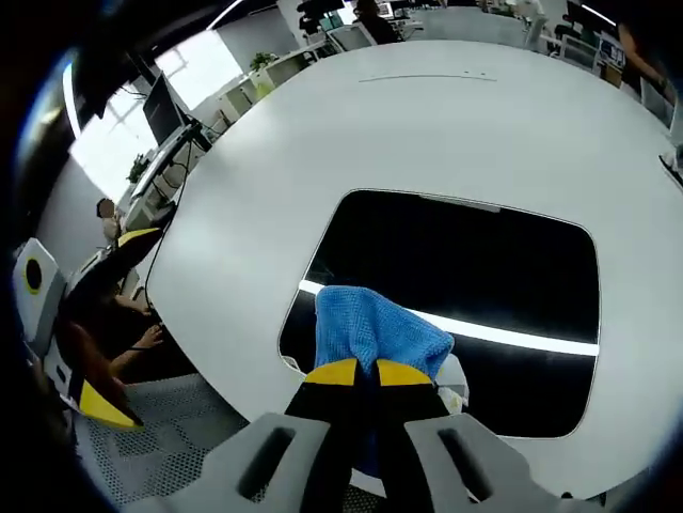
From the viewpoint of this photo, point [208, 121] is 3.37 m away.
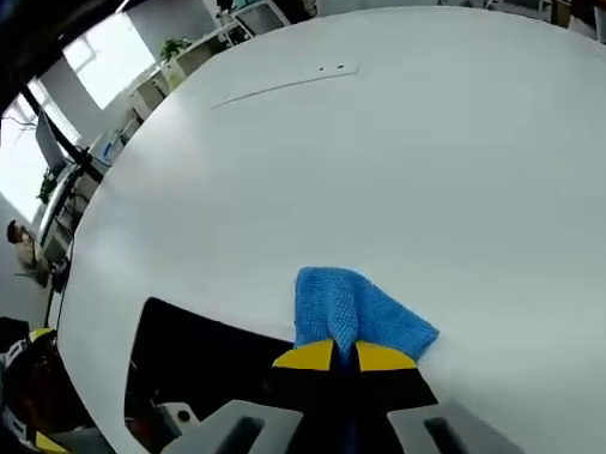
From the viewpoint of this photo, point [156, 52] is 3.41 m away.
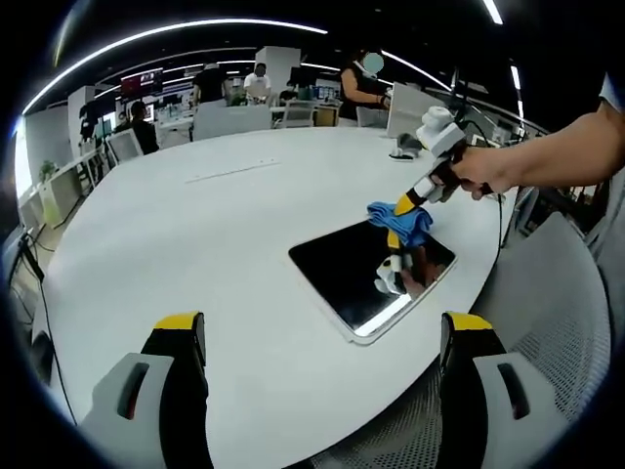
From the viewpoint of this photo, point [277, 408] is 0.13 m away.
